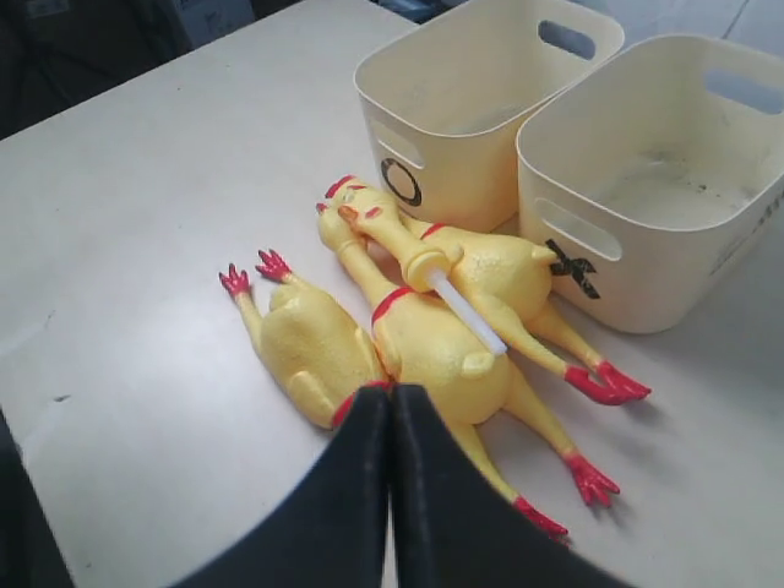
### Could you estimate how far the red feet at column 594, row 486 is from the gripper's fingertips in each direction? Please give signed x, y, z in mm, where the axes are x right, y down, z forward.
144, 122, 313

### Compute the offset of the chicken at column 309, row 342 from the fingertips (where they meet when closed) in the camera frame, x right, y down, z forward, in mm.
-66, 26, 362

